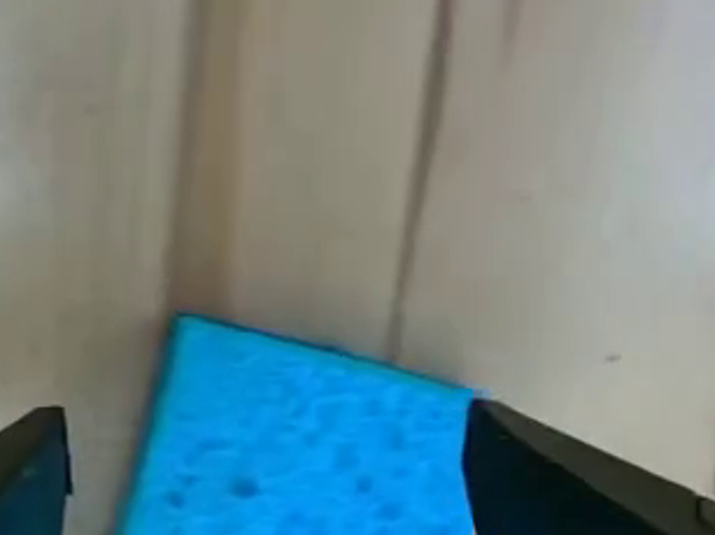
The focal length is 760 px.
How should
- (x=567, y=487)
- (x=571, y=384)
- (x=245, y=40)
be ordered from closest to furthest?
1. (x=567, y=487)
2. (x=245, y=40)
3. (x=571, y=384)

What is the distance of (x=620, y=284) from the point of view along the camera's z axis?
164 mm

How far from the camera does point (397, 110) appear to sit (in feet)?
0.466

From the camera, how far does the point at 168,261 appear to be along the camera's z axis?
0.132 metres

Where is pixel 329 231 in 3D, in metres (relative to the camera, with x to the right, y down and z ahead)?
(-0.006, -0.007, 0.141)

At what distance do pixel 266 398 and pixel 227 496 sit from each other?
0.020m

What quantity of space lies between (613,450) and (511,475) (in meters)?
0.084

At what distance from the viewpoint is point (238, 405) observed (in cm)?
13.3

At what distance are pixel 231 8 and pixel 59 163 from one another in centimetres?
3.9

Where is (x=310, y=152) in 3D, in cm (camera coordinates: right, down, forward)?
(-0.9, -2.1, 13.8)

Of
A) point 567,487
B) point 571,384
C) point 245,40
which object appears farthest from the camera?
point 571,384

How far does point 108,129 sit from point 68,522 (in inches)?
2.88

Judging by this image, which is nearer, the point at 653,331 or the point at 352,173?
the point at 352,173

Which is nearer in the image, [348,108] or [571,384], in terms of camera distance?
[348,108]

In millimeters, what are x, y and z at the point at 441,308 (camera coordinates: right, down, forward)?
(15, 8, 151)

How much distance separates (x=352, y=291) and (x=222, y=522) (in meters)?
0.049

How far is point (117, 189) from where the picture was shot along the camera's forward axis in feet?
0.417

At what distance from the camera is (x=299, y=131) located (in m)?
0.137

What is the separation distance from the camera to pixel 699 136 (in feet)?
0.538

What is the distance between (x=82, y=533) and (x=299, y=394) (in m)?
0.050

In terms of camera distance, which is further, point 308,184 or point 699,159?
point 699,159

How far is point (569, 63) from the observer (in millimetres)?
152

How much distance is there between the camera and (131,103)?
0.413ft
